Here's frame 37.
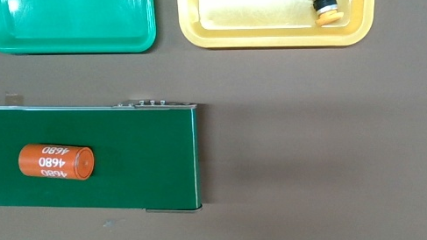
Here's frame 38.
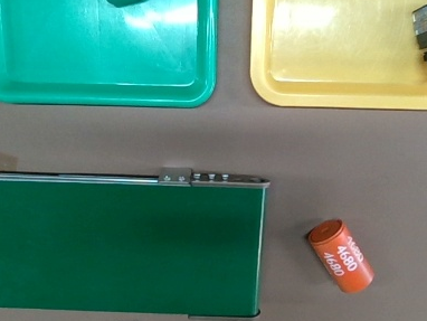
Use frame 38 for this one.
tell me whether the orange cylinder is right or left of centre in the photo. right
